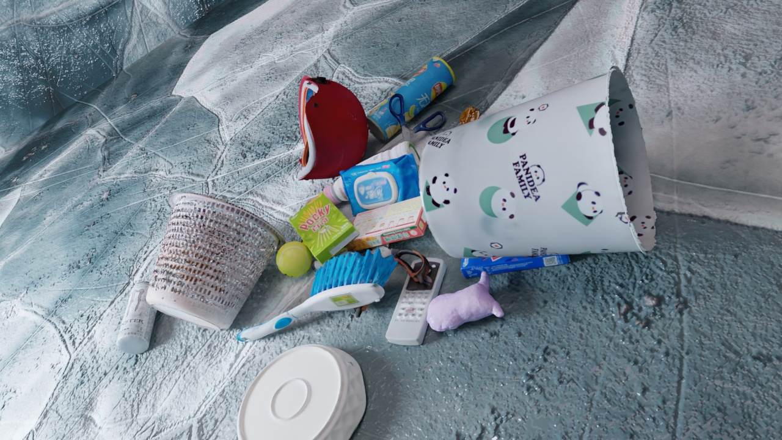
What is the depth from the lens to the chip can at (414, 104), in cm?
120.6
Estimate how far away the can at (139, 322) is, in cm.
111.6
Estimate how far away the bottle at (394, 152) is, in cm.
108.6
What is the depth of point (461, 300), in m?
0.778
